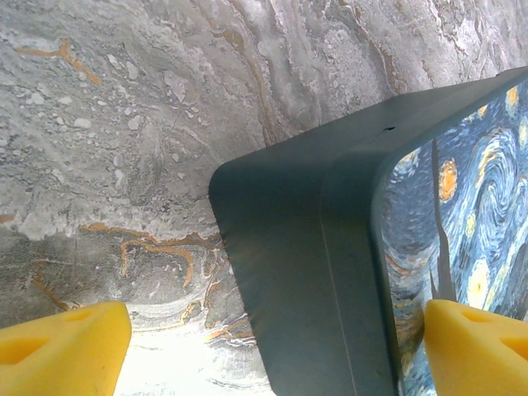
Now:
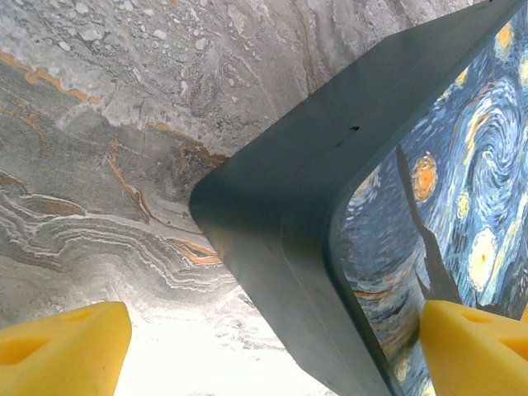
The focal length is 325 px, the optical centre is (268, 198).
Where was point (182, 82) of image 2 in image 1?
[116, 171]
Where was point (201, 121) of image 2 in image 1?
[144, 209]
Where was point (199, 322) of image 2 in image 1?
out of view
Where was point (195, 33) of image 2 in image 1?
[127, 112]
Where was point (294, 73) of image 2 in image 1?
[248, 130]
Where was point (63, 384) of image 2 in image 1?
on the gripper
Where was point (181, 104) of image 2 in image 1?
[118, 196]
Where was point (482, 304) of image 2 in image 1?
hidden
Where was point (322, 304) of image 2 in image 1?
moved
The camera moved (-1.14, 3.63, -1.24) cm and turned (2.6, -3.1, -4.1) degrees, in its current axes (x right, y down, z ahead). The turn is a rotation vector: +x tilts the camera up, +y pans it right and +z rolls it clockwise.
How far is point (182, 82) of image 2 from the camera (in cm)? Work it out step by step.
Same point in image 1: (116, 171)
Lens distortion: small
Corrected for the turn = (116, 171) rotated by (-2.6, 3.1, 4.1) degrees = (139, 176)
Shift in y = 176 - 82 = 94 px
Pixels from centre = 176 - 198 = -22 px
Depth = (focal length * move down - pixels from centre * move ahead) / shift = (325 * 3.63 - (-22) * (-1.24)) / 94 = (1179.75 - 27.28) / 94 = 1152.47 / 94 = 12.3 cm
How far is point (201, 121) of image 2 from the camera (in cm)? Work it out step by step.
Same point in image 1: (144, 209)
Lens distortion: small
Corrected for the turn = (144, 209) rotated by (-2.6, 3.1, 4.1) degrees = (163, 215)
Shift in y = 215 - 121 = 94 px
Pixels from centre = 215 - 198 = 17 px
Depth = (focal length * move down - pixels from centre * move ahead) / shift = (325 * 3.63 - 17 * (-1.24)) / 94 = (1179.75 - (-21.08)) / 94 = 1200.83 / 94 = 12.8 cm
